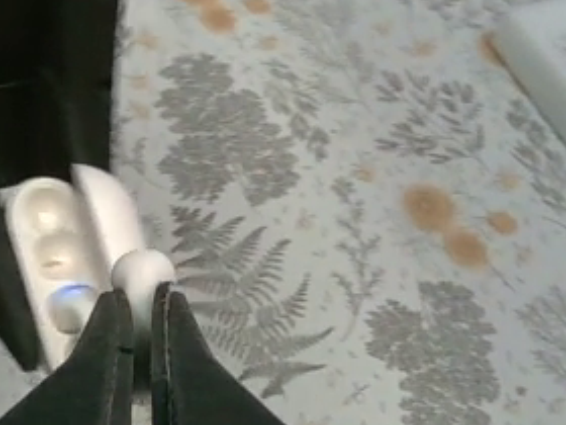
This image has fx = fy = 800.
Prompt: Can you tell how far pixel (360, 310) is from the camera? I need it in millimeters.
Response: The depth of pixel (360, 310) is 564 mm.

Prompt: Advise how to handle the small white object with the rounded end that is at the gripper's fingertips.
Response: Hold it with a gentle, steady grip and lift it slowly so it doesn't slip or knock the white piece beside it.

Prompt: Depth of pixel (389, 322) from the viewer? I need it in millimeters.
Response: Looking through the camera, pixel (389, 322) is about 563 mm away.

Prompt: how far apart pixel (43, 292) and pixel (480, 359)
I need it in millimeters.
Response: Pixel (480, 359) lies at a distance from pixel (43, 292) of about 394 mm.

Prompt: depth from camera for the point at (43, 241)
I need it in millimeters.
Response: The point at (43, 241) is at a depth of 232 mm.

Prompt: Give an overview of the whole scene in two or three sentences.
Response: A pale surface printed with grey ferns and leaves and orange round spots fills most of the view. At the lower left, dark gripper fingers are at a small white rounded object, beside a white piece with round hollows, one of which has a bluish glow. A dark area is at the upper left, and part of another white object shows at the upper right.

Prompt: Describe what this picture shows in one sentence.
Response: A dark gripper is closed around a small white object with a rounded end, next to a white piece with round hollows, over a pale surface with a grey and orange plant pattern.

